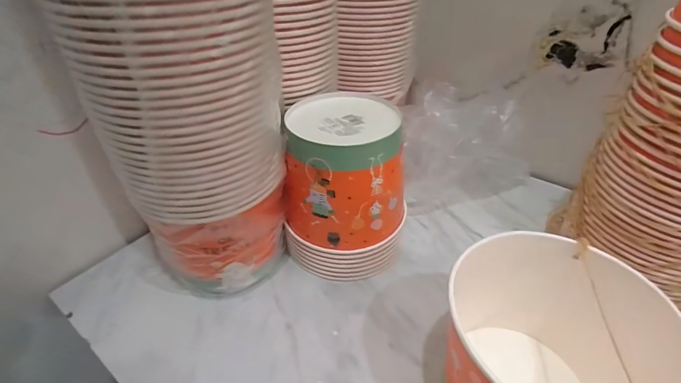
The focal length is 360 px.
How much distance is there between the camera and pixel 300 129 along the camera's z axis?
0.39 metres

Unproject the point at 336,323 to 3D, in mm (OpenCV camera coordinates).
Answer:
(-4, 147, 403)

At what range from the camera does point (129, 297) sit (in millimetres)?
446

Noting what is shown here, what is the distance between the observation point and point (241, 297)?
43.0cm

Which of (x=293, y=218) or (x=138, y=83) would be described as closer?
(x=138, y=83)

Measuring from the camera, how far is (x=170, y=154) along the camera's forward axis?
11.49 inches

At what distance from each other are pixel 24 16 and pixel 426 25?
22.33 inches

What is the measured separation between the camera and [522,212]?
536 mm

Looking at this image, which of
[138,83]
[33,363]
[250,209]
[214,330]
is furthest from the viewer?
[33,363]

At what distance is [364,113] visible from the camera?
0.42 metres

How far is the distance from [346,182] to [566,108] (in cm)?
38.3

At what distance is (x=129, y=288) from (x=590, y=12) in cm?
69.2

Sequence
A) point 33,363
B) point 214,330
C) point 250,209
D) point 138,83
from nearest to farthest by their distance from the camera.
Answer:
point 138,83, point 250,209, point 214,330, point 33,363

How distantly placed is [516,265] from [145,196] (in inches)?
13.68

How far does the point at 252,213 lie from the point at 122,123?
0.14 meters

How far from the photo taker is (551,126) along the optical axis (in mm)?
553

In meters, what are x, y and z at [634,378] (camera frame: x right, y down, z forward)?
(0.195, 0.124, 0.239)

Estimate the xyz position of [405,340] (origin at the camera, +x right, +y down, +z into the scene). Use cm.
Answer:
(7.0, 15.9, 38.5)

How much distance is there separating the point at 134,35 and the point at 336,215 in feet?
0.81

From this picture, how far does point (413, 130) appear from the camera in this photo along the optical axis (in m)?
0.57

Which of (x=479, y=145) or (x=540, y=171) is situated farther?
(x=540, y=171)

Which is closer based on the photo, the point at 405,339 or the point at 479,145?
the point at 405,339

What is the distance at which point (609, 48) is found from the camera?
0.47 m
